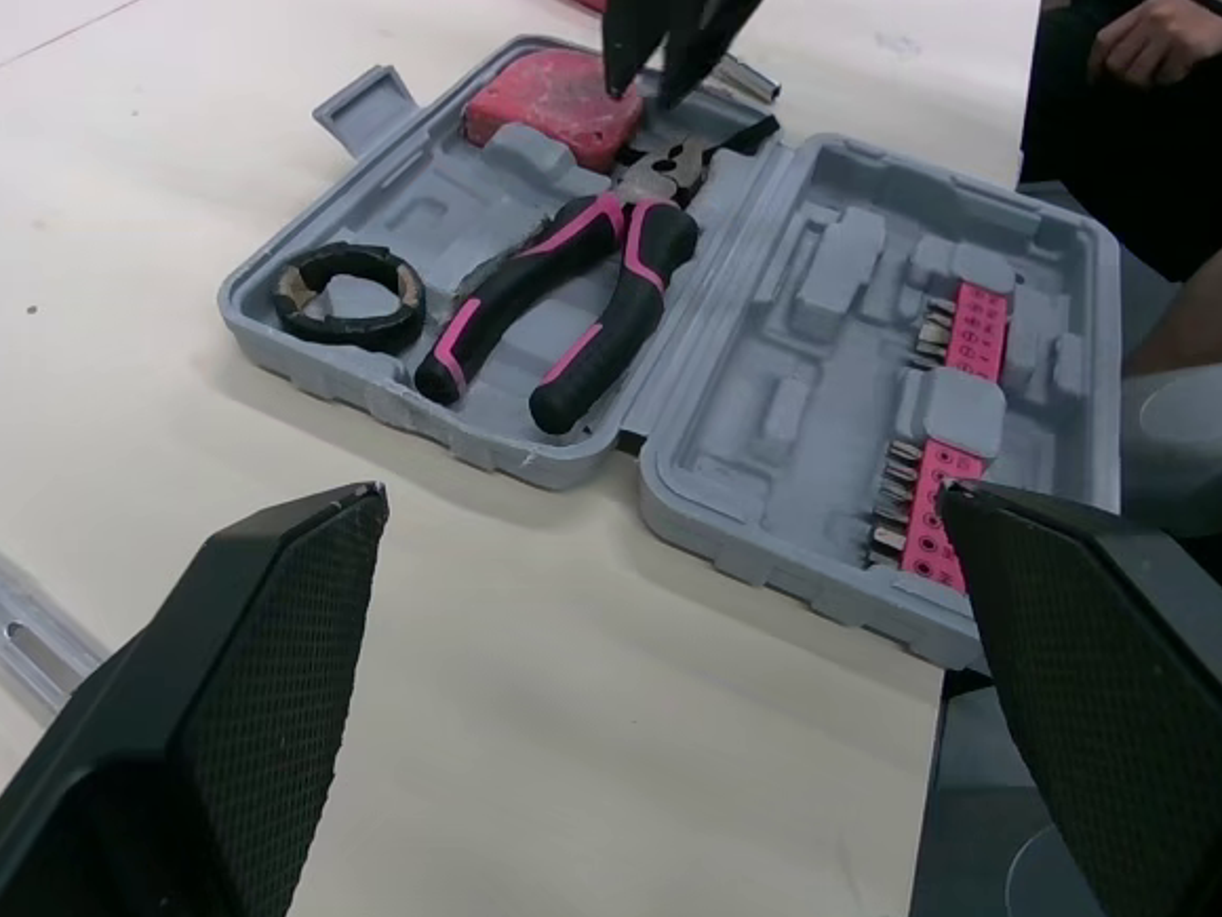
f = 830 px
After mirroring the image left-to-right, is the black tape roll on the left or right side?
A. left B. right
B.
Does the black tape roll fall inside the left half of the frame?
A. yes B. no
A.
